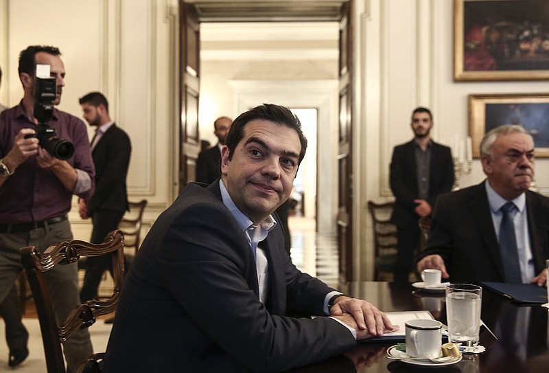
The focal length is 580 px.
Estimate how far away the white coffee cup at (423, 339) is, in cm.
124.4
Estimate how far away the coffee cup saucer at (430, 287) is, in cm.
201.0
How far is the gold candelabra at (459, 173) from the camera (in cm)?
537.1
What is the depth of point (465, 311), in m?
1.371
